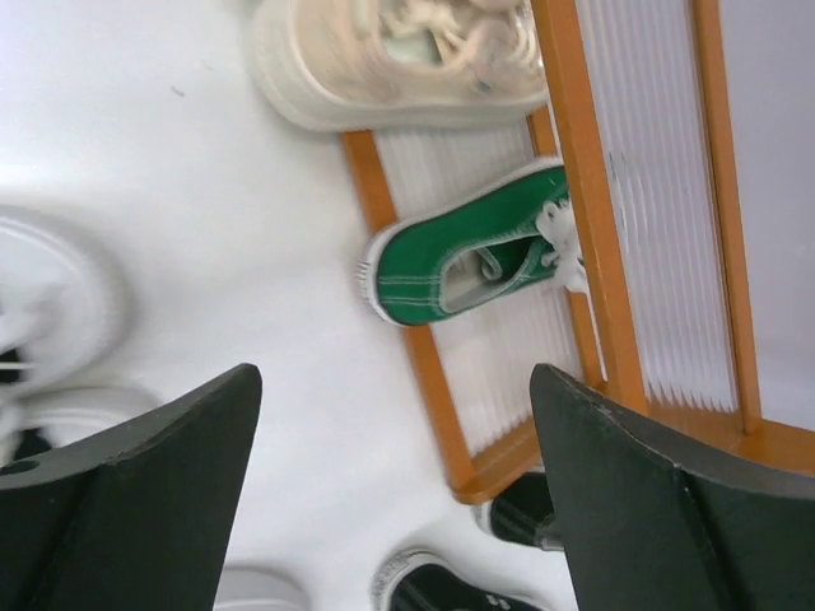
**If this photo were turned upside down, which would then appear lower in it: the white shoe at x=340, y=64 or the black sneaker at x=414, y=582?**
The white shoe

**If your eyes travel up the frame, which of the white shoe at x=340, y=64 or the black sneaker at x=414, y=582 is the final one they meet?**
The white shoe

